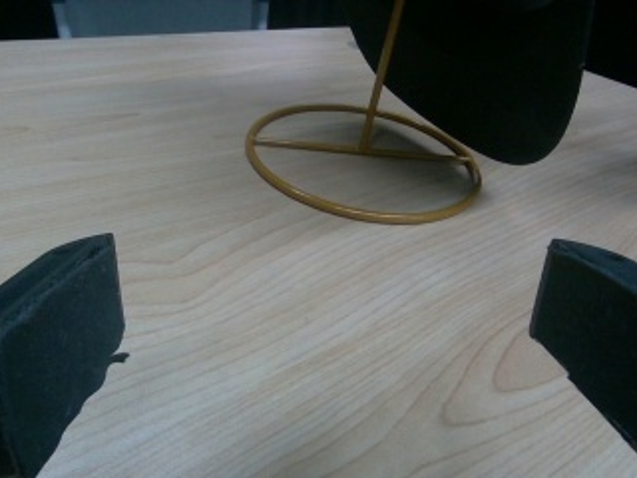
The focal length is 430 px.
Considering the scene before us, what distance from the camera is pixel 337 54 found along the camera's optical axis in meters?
0.490

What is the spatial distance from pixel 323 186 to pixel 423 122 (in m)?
0.145

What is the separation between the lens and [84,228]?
199mm

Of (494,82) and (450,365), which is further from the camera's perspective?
(494,82)

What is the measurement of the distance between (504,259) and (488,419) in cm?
9.9

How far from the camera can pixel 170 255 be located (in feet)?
0.637

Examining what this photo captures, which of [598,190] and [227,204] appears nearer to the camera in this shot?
[227,204]

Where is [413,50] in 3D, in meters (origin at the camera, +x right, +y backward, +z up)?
(0.055, -0.259, 0.112)

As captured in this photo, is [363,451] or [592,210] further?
[592,210]

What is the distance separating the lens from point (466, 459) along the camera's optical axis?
14.2cm

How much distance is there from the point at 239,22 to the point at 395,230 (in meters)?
1.747

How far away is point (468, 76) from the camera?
23.4 cm

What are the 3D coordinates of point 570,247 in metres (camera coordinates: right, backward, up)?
(0.045, -0.081, -0.002)

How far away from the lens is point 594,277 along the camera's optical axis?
0.074 meters

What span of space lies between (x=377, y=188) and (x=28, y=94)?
0.265m

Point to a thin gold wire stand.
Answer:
(363,166)

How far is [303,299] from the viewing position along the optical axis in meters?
0.186

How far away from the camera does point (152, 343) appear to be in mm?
156
